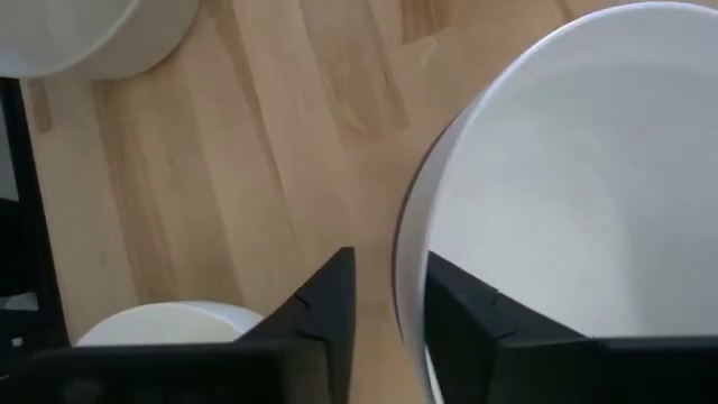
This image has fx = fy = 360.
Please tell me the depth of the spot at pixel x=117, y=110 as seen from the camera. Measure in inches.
10 inches
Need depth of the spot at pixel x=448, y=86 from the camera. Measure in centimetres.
21 centimetres
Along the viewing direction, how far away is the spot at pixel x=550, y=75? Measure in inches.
4 inches
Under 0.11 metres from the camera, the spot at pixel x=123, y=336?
no
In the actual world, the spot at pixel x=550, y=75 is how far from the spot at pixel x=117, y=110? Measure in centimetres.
28 centimetres
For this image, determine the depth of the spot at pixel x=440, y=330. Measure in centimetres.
8 centimetres
